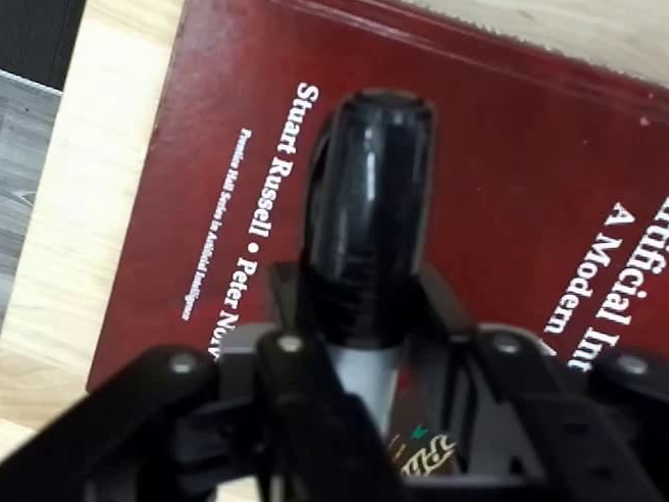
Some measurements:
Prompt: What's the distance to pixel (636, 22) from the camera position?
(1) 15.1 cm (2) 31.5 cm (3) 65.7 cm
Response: 2

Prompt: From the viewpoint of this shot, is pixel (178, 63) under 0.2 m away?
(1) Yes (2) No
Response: 2

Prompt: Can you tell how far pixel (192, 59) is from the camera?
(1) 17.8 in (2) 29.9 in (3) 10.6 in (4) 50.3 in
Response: 3

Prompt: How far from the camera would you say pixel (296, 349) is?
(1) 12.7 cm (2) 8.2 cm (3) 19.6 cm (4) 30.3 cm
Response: 1

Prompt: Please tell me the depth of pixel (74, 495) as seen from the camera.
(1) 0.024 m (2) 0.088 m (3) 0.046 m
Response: 2

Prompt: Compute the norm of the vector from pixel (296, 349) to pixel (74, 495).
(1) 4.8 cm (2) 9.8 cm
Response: 1

